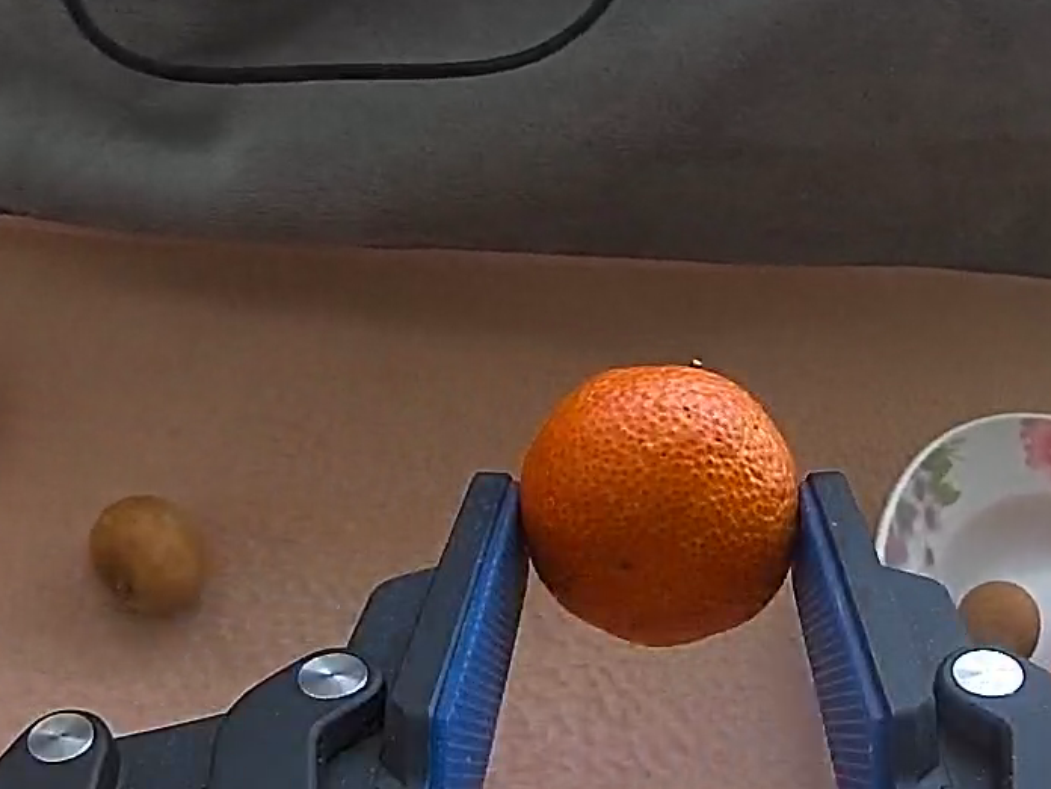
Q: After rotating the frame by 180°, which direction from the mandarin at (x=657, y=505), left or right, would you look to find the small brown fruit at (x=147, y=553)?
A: right
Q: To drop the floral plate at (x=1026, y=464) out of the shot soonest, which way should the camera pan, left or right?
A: left
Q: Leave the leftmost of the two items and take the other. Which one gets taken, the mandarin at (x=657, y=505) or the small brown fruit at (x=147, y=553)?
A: the mandarin
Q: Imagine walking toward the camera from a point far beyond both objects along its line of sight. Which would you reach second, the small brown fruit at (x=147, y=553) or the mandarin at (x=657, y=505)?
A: the mandarin
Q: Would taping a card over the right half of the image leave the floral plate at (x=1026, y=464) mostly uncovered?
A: no
